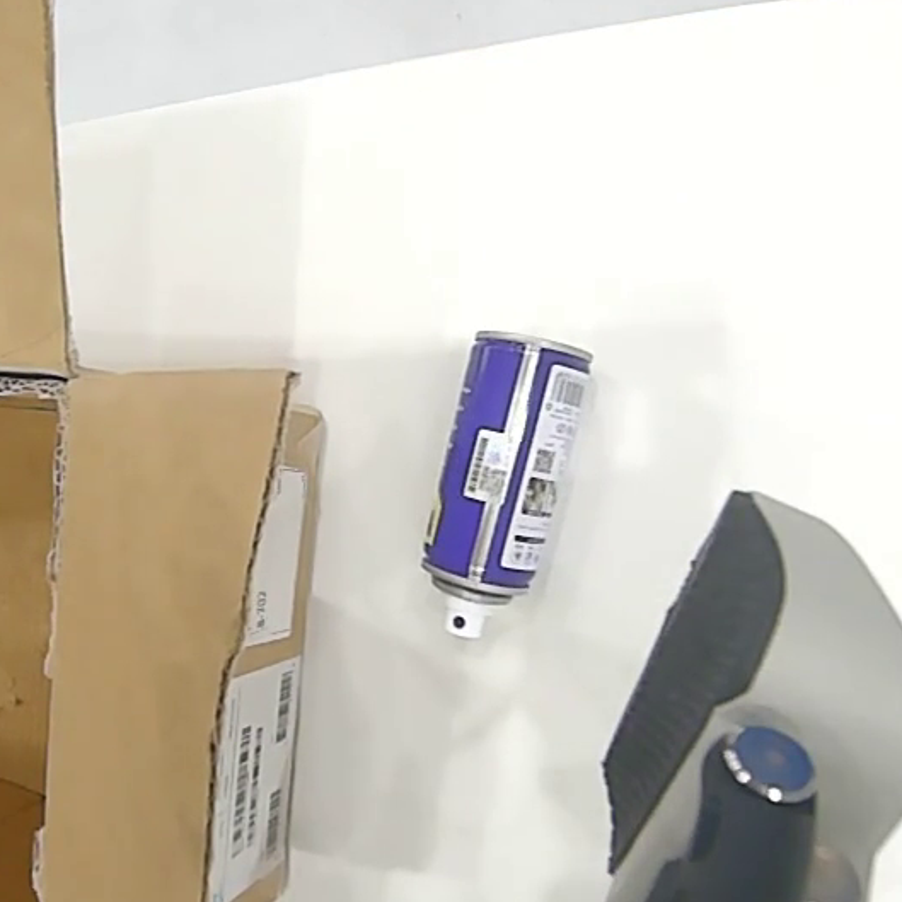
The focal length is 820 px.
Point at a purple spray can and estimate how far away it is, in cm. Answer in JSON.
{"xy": [510, 491], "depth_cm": 29.8}
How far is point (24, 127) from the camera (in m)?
0.241
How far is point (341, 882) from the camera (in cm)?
37.7
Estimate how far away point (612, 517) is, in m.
0.323
